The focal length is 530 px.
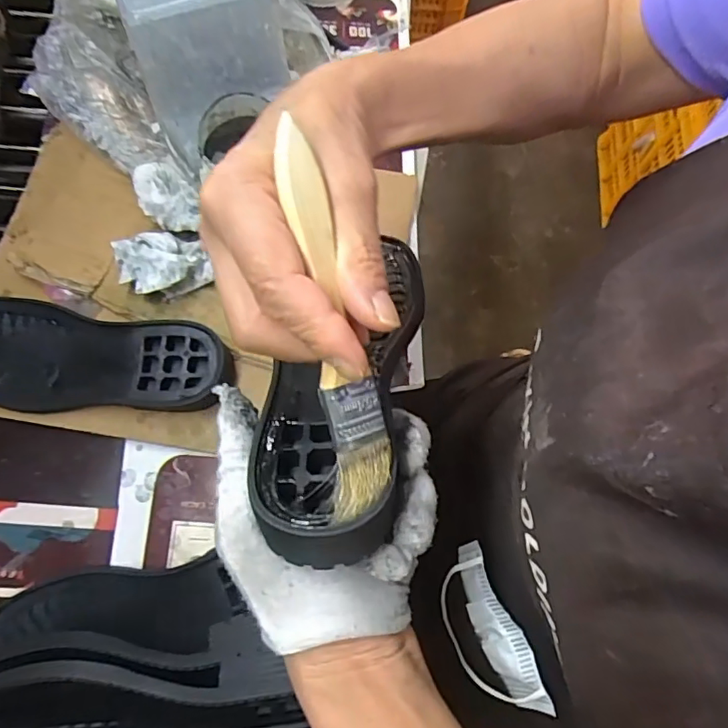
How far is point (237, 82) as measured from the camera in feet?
1.25

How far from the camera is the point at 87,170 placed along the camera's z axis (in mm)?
439

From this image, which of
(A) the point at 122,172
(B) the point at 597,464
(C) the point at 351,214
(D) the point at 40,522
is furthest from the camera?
(A) the point at 122,172

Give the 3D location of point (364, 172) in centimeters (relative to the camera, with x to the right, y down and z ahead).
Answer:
(0.0, -7.3, 20.1)

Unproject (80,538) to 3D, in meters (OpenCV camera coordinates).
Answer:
(-0.193, 0.119, 0.359)

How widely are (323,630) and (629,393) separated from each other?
5.83 inches

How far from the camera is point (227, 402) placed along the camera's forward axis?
0.24 metres

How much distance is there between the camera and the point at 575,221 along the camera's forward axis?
1.36 meters

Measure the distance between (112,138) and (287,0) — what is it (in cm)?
19.4

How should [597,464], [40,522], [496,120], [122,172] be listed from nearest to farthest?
[597,464], [496,120], [40,522], [122,172]

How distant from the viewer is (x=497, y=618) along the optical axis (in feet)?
0.97

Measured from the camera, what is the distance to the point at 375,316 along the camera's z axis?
0.19 metres

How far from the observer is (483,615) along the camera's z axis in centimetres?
31.0

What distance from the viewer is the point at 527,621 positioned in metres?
0.29

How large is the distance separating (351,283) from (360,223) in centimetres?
2.4

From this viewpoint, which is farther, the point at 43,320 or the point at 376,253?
the point at 43,320

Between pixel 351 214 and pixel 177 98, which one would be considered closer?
pixel 351 214

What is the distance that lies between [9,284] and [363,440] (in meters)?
0.34

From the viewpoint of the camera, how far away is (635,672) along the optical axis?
0.546ft

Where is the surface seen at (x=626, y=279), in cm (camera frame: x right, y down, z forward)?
(9.4, -3.0, 18.9)

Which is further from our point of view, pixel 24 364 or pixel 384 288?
pixel 24 364

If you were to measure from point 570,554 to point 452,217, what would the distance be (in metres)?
1.19

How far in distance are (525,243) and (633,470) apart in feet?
4.19
